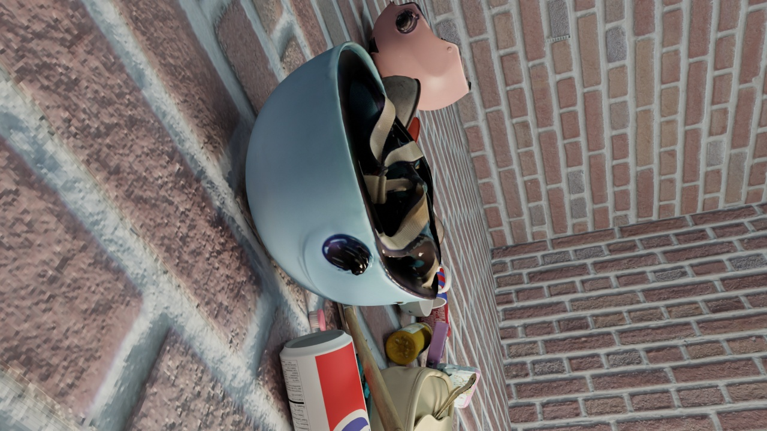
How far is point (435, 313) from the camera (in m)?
1.106
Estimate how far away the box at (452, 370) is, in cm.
97.9
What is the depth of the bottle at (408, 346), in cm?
94.4
